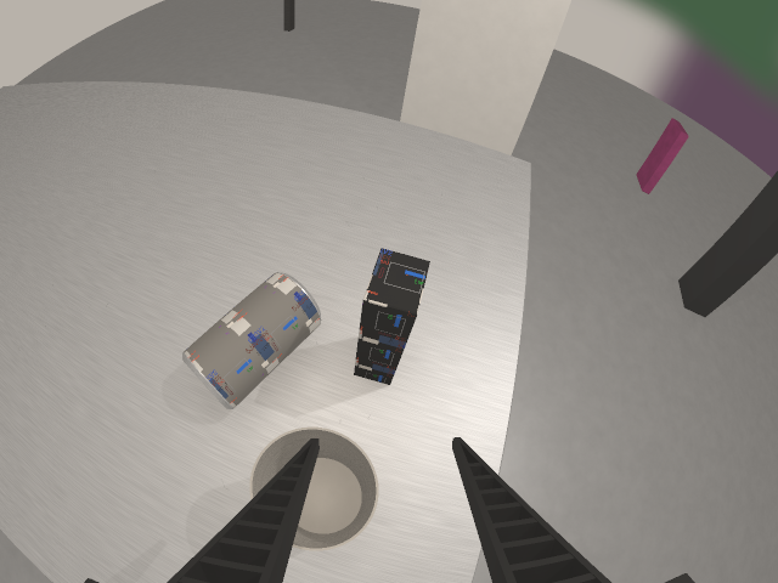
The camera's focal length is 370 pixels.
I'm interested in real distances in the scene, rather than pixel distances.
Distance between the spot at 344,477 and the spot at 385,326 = 0.145 m
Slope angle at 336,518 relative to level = 0°
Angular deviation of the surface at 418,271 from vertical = 90°
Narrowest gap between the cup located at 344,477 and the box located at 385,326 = 0.081 m
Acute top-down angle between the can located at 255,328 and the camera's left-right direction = 52°
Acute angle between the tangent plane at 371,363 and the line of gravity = 0°
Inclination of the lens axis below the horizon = 56°
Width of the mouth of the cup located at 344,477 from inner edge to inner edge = 0.072 m
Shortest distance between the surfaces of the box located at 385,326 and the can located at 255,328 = 0.042 m
